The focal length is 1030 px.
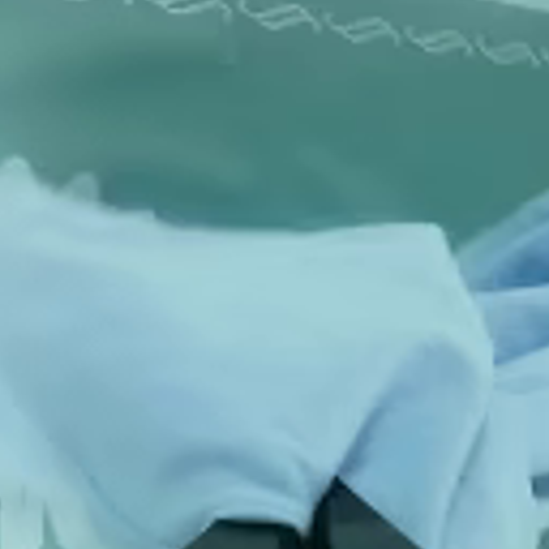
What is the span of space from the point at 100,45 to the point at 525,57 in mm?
177

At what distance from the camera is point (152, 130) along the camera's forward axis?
33.2 centimetres

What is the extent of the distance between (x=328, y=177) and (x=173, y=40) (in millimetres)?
70

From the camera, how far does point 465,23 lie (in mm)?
400

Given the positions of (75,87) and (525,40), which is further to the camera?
(525,40)

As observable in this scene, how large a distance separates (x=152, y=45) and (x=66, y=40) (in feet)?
0.092

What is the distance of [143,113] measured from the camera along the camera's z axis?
331 millimetres

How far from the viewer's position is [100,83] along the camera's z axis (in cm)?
32.5

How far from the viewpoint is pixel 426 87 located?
0.388 meters

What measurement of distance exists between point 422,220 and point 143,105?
114mm

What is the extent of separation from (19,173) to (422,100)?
0.155 m

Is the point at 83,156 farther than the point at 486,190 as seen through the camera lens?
No

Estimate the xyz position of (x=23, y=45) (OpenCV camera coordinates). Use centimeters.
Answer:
(-7.4, -6.7, 31.4)

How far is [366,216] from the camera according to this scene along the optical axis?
371 millimetres

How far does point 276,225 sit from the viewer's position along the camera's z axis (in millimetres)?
352

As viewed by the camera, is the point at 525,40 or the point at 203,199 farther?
the point at 525,40

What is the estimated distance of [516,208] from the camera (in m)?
0.407

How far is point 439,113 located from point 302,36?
6.3cm

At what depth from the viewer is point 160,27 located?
33.7 cm

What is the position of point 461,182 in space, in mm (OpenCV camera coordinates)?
(71, -35, 394)

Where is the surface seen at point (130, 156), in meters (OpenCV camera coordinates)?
(-0.045, -0.037, 0.327)
